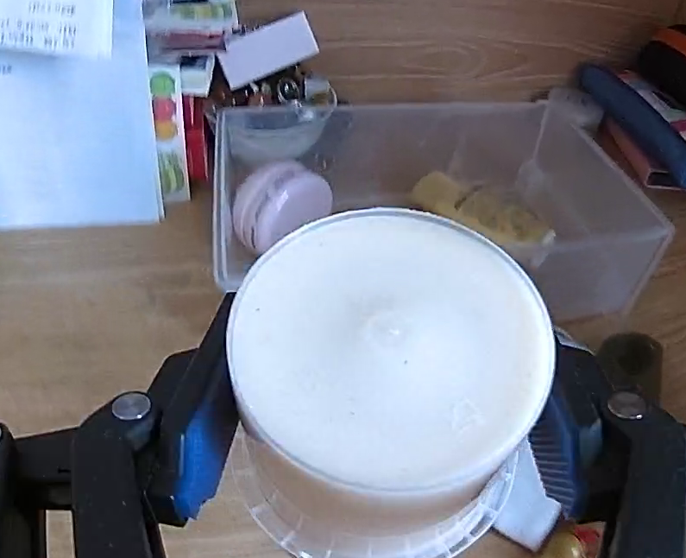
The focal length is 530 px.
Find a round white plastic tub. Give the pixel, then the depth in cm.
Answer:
[388, 357], 8.0 cm

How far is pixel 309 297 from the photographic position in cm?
8.6

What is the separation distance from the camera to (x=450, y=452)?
2.83 inches

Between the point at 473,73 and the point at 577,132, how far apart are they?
6.79 inches

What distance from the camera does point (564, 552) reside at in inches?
7.96

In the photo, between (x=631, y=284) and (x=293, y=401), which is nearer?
(x=293, y=401)

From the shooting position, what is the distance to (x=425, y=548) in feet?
0.334

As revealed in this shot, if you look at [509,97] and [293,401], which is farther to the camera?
[509,97]

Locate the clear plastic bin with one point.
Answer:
(607, 248)

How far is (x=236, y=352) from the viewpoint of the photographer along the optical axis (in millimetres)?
80

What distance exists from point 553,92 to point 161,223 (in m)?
0.403

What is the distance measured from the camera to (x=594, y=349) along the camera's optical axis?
11.97 inches

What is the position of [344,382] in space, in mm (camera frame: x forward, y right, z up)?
(77, 0, -15)

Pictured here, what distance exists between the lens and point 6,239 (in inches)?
13.01

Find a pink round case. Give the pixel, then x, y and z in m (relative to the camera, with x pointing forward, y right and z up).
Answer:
(280,203), at (0.284, -0.034, 0.040)

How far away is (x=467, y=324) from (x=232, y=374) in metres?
0.037

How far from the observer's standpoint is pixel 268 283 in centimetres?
8.7

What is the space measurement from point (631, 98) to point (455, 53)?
180 mm

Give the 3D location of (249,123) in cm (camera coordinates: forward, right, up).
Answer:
(34.7, -6.4, 10.3)

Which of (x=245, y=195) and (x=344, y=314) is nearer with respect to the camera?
(x=344, y=314)
